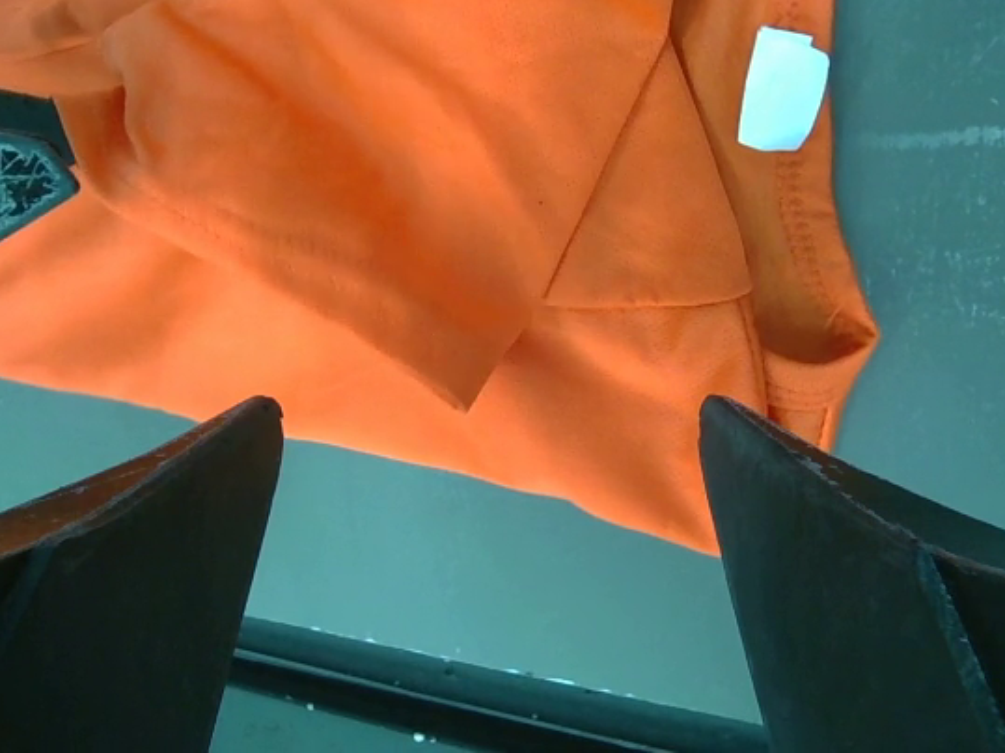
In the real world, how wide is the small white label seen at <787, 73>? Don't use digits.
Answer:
Seventeen millimetres.
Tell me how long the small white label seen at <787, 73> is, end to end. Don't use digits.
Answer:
Twenty-seven millimetres.
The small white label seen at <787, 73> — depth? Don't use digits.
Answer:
One hundred sixty-eight millimetres.
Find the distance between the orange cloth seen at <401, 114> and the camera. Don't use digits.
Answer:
Two hundred millimetres.
